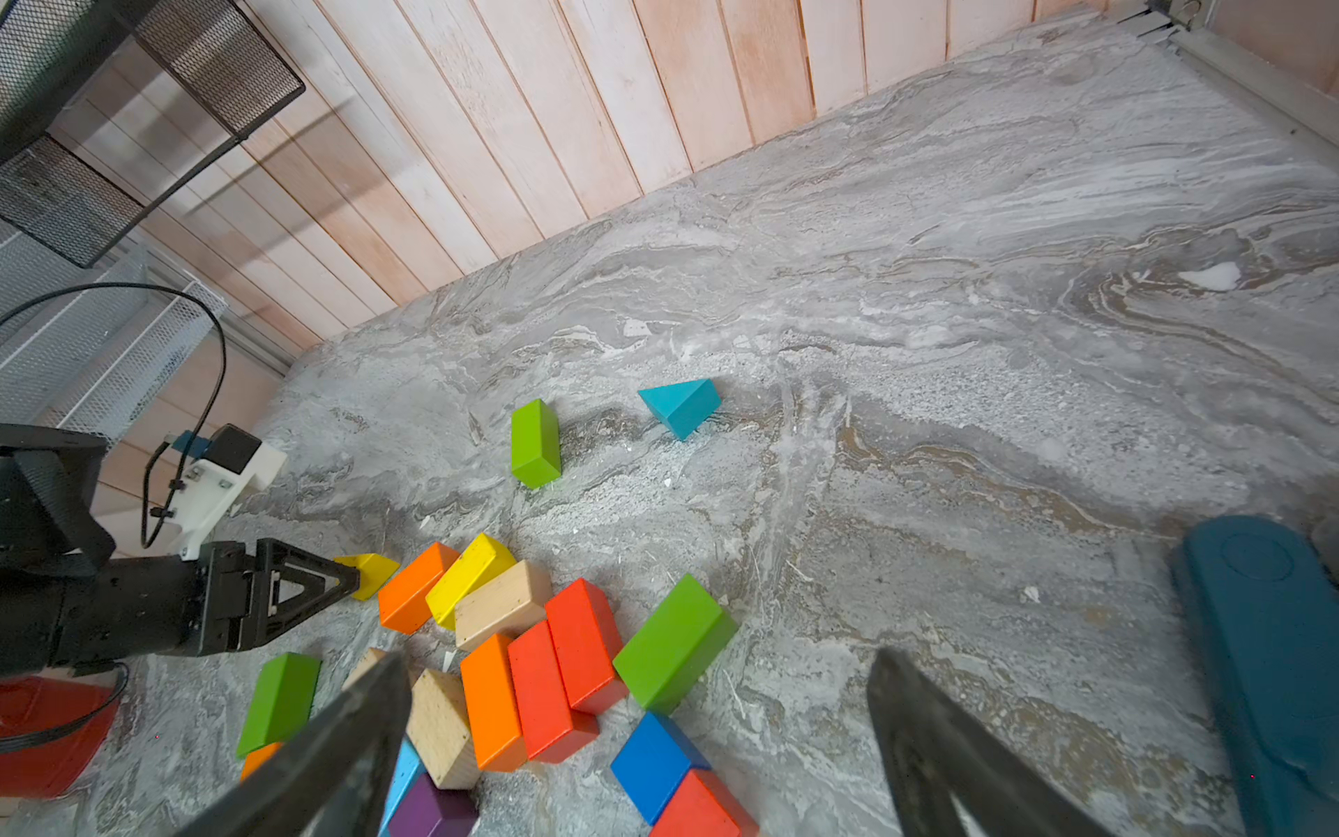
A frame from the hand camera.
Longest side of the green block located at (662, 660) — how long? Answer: 6.1cm.
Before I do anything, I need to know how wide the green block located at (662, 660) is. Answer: 3.8cm.
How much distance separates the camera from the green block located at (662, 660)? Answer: 24.0cm.
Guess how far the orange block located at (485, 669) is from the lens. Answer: 28.2cm.
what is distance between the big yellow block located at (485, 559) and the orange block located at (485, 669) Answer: 7.2cm.
